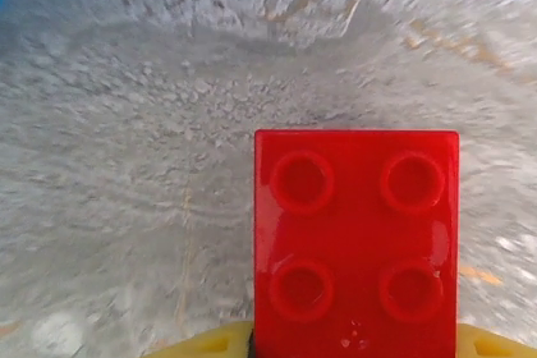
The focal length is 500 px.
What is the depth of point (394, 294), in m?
0.07
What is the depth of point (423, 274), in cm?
7.5
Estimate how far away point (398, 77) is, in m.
0.12
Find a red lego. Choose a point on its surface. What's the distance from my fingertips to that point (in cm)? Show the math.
Where the fingertips would meet: at (350, 354), depth ≈ 9.3 cm
Red lego: at (356, 206), depth ≈ 7.5 cm
Forward = object depth - fingertip depth = 7.5 - 9.3 = -1.8 cm
Right of the fingertips ≈ 0.1 cm
Down from the fingertips ≈ -2.9 cm
Distance = √(forward² + right² + down²) = √((-1.8)² + 0.1² + (-2.9)²) = 3.4 cm
